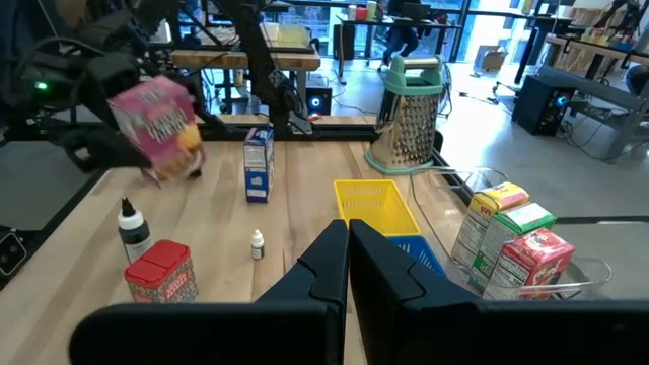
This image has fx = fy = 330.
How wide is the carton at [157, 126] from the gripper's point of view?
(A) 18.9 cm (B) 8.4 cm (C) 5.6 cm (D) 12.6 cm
B
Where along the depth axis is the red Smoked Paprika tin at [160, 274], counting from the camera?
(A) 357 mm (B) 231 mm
A
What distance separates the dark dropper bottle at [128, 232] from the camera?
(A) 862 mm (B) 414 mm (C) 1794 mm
B
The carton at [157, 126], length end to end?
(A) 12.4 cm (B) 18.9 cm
A
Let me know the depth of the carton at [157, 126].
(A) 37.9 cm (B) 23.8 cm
A
